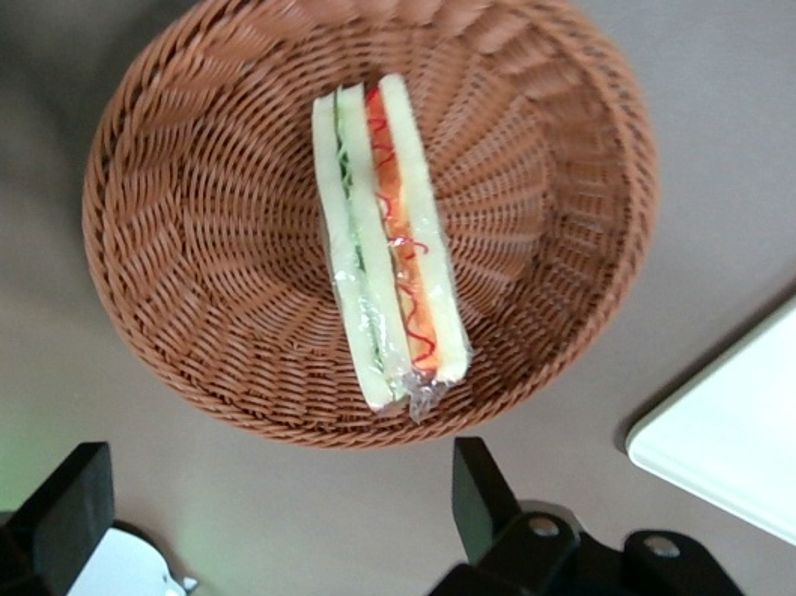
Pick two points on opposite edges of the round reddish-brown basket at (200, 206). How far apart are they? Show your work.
Actual size: about 28.1 cm
Opposite edges: (86, 246), (651, 144)
Size in the image = sqrt((651 - 86)^2 + (246 - 144)^2) = 574 px
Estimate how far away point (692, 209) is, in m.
0.373
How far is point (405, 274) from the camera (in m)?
0.259
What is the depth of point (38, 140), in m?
0.304
